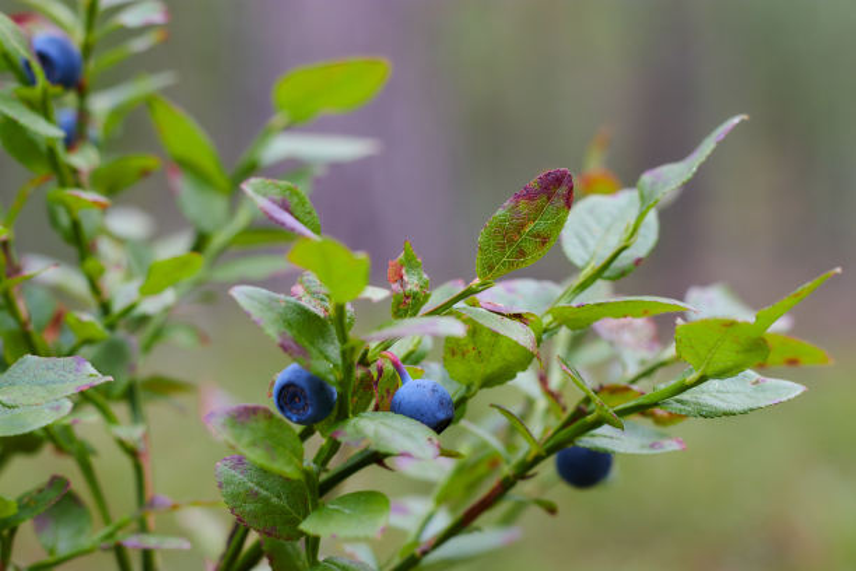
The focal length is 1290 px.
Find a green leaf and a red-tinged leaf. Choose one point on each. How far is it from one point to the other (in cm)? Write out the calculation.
Green leaf: at (614, 309), depth: about 14.2 cm
Red-tinged leaf: at (525, 226), depth: about 13.8 cm
Difference across the image: about 1.4 cm
Depth difference = 14.2 - 13.8 = 0.4 cm
Total distance = sqrt(difference across the image^2 + depth difference^2) = sqrt(1.4^2 + 0.4^2) = 1.5 cm
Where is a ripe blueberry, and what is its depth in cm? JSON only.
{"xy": [421, 399], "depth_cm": 13.8}
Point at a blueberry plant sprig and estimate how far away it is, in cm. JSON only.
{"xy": [486, 360], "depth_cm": 14.5}
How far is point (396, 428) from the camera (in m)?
0.130
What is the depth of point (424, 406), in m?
0.138
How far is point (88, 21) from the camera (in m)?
0.203
